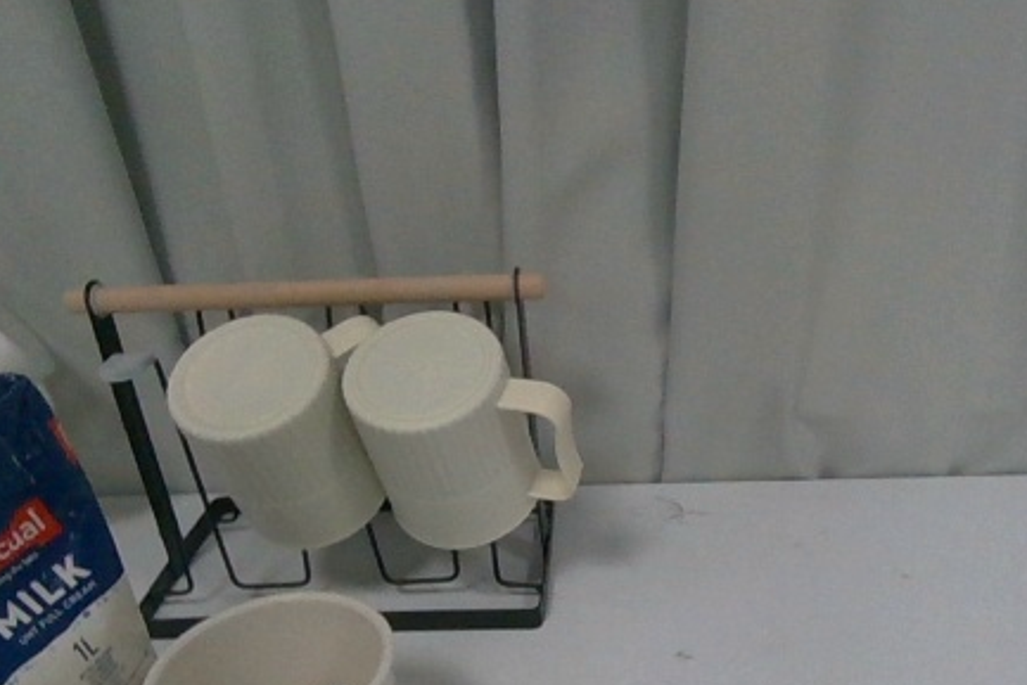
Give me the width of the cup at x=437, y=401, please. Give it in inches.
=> approx. 3 in
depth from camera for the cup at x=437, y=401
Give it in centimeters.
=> approx. 42 cm
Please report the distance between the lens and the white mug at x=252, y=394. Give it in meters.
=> approx. 0.42 m
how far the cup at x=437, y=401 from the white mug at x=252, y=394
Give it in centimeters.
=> approx. 8 cm
